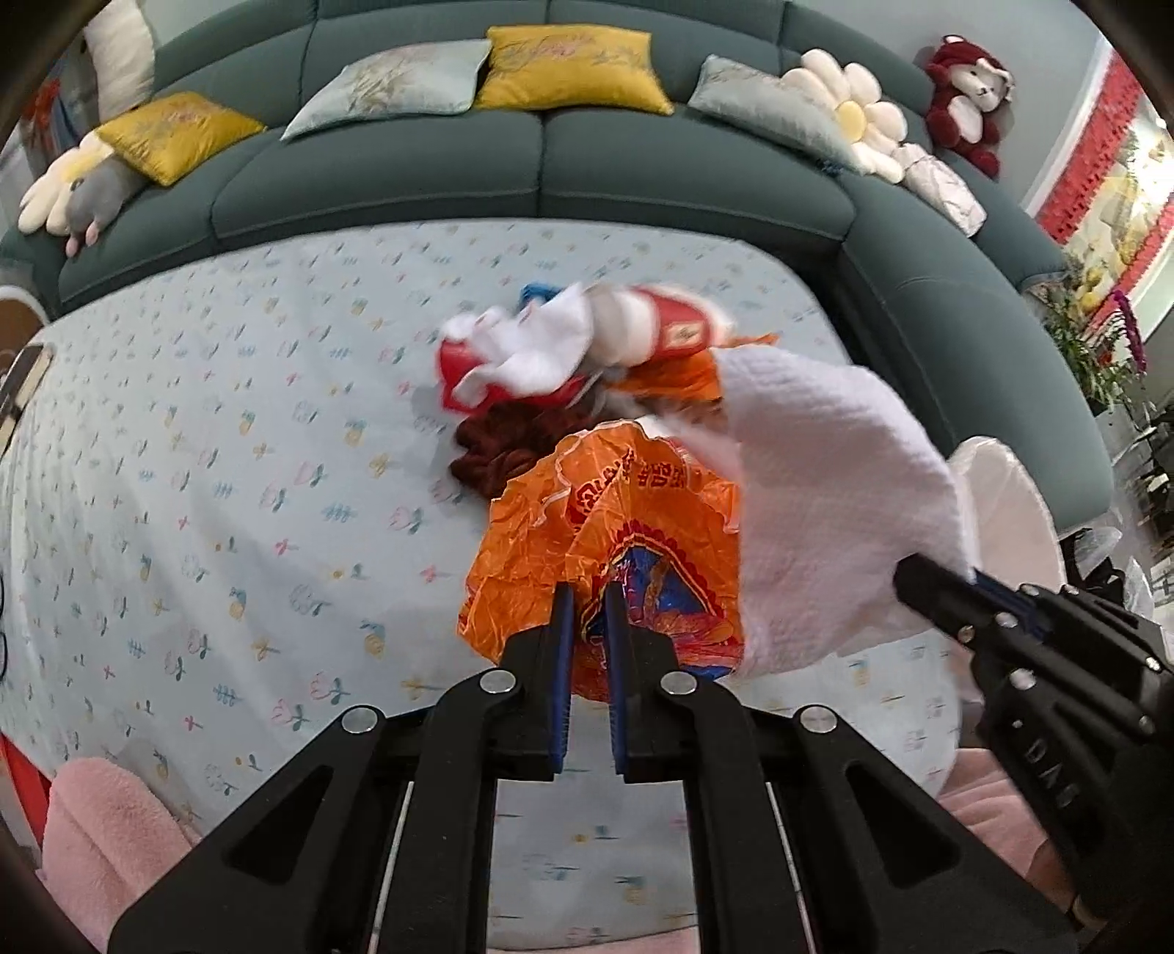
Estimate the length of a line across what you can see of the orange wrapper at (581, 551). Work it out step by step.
Physical size ≈ 8.7 cm
Edge pixels: (488, 523), (738, 600)
Size in pixels = √((738 - 488)² + (600 - 523)²) = 262 px
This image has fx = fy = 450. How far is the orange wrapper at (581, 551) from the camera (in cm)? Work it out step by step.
Depth = focal length × physical size / size in pixels = 450 × 8.7 / 262 = 14.9 cm
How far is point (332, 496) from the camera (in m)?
0.247
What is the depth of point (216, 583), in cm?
20.4
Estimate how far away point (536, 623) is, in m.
0.127
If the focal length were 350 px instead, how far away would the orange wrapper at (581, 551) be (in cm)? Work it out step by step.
Depth = focal length × physical size / size in pixels = 350 × 8.7 / 262 = 11.6 cm
